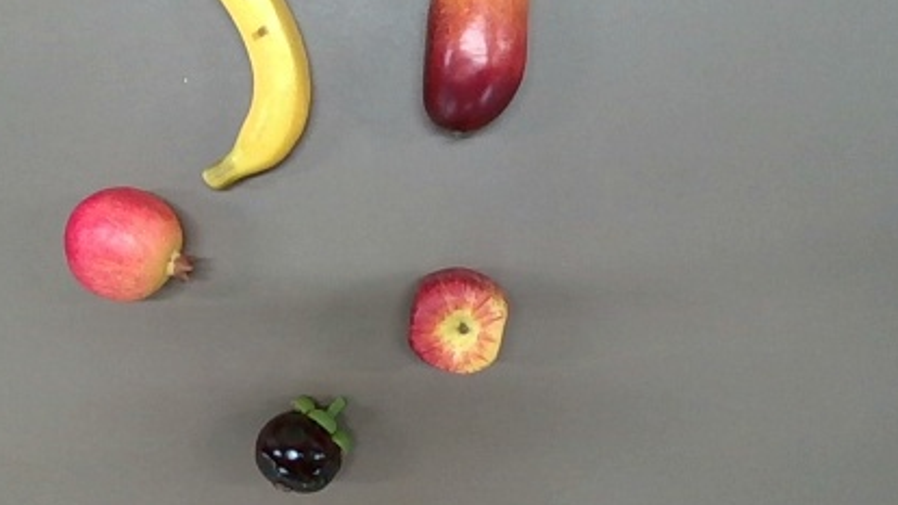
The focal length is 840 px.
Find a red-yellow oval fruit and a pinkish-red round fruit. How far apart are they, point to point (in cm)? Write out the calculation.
Red-yellow oval fruit: at (476, 37), depth ≈ 50.9 cm
Pinkish-red round fruit: at (126, 245), depth ≈ 54.3 cm
Difference across the image ≈ 25.3 cm
Depth difference = 54.3 − 50.9 = 3.4 cm
Total distance = √(difference across the image² + depth difference²) = √(25.3² + 3.4²) = 25.5 cm
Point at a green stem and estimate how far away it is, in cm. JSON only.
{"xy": [326, 417], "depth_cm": 59.5}
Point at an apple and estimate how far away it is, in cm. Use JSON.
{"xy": [460, 324], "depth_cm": 54.0}
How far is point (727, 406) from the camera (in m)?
0.597
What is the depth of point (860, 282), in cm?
57.3
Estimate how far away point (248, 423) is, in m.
0.630
